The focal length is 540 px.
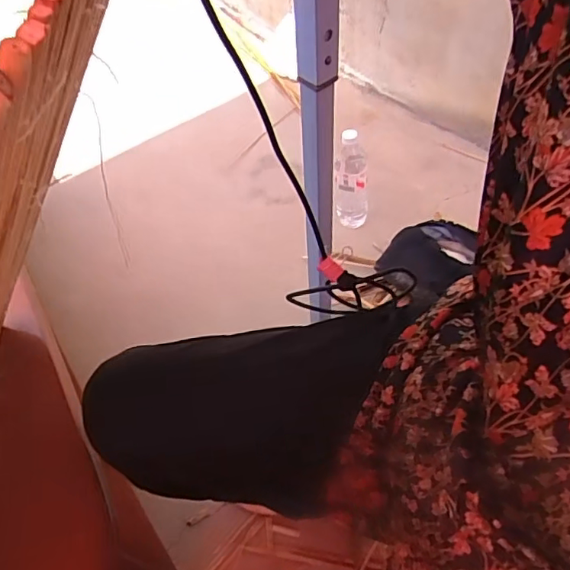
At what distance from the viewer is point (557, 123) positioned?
191 mm

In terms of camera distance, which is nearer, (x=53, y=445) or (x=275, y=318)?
(x=53, y=445)

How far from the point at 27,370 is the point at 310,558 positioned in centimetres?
47.7

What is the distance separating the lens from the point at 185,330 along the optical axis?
44.12 inches

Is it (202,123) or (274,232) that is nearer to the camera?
(274,232)

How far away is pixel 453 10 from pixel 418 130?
40.4cm

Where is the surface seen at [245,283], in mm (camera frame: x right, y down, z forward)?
(-86, -4, 1163)

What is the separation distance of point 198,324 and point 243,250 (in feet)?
0.637

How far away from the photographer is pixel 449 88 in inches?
51.66

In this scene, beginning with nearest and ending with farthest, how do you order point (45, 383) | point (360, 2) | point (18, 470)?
point (18, 470)
point (45, 383)
point (360, 2)

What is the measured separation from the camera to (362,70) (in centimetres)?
156.5

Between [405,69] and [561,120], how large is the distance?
4.515ft

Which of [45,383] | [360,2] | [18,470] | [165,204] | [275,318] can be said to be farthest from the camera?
[360,2]

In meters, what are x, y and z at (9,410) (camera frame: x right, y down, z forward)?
(-0.294, 0.133, 0.582)

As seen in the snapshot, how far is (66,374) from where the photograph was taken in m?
0.639

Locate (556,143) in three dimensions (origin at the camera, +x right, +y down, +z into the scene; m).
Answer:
(0.099, -0.052, 0.194)

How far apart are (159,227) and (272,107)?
1.870 ft

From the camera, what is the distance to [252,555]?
0.796 metres

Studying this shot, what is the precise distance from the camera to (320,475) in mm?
578

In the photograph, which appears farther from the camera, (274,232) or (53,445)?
(274,232)

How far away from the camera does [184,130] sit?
5.013ft

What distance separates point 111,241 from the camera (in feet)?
3.989

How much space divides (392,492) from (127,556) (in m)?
0.341
